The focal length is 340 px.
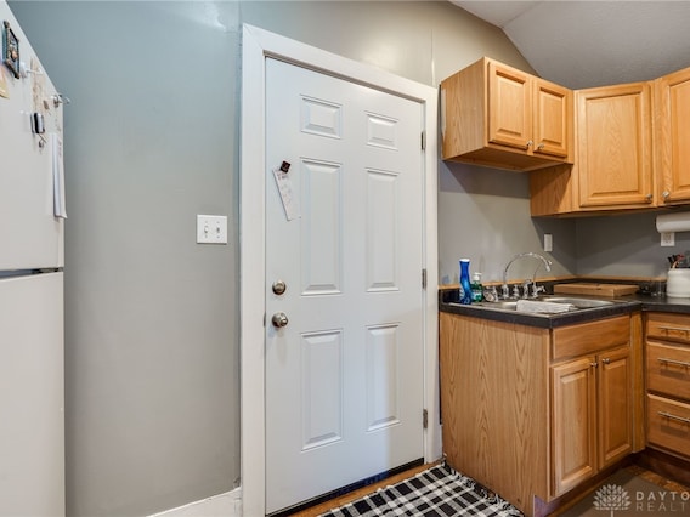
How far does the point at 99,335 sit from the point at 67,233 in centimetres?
38

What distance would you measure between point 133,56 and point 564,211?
2435mm

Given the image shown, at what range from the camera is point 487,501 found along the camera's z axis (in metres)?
1.58

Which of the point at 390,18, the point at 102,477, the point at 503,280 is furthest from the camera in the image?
the point at 503,280

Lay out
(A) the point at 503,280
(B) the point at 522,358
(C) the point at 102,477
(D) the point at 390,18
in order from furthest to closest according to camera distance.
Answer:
(A) the point at 503,280 → (D) the point at 390,18 → (B) the point at 522,358 → (C) the point at 102,477

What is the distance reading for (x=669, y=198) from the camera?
6.40ft

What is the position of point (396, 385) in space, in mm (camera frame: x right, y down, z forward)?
(272, 670, 1805)

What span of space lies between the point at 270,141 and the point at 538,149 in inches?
58.9

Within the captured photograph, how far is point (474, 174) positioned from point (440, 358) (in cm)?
113

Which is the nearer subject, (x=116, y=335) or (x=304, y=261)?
(x=116, y=335)

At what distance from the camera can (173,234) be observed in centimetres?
135

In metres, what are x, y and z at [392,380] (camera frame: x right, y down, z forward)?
(0.25, 0.64, 1.79)

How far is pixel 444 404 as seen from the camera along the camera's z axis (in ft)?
6.20

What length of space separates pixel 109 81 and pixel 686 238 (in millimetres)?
3158

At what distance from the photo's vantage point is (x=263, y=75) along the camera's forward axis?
146 centimetres

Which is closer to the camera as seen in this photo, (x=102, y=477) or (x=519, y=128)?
(x=102, y=477)

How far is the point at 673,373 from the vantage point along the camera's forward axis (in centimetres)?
172

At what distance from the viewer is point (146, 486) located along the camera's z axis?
4.24ft

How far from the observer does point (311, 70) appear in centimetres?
158

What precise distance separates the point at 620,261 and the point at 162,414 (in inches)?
115

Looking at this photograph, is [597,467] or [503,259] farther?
[503,259]

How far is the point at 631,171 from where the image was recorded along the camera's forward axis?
205 centimetres

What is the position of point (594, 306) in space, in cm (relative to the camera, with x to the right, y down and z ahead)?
(128, 25, 177)
